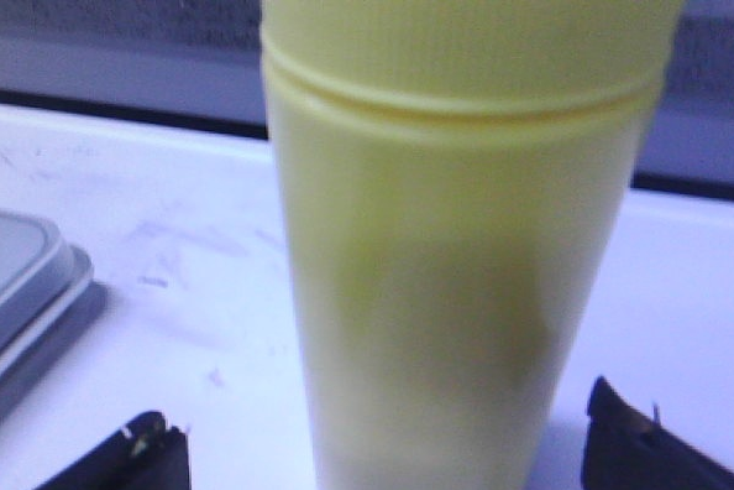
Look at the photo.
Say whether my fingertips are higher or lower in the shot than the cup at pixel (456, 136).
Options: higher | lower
lower
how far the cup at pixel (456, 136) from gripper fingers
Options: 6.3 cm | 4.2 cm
6.3 cm
